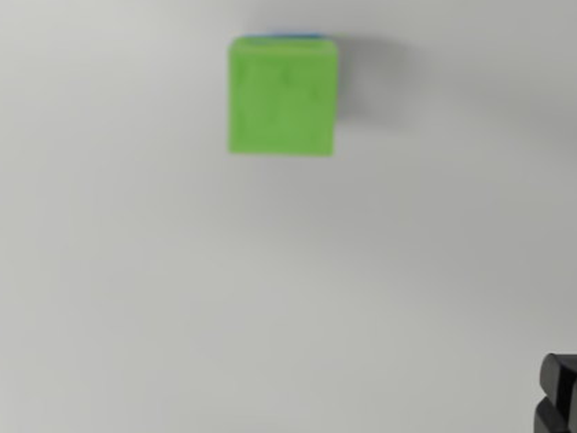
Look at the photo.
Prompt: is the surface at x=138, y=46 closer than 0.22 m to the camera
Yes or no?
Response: No.

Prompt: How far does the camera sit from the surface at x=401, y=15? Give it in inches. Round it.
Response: Maybe 17 in.

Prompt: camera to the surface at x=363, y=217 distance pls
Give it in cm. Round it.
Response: That's 48 cm.

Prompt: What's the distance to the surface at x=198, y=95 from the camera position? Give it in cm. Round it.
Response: Roughly 45 cm.

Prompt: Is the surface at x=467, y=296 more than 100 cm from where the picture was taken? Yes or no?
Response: No.

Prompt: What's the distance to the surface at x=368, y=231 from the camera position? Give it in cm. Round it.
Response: Its depth is about 48 cm.

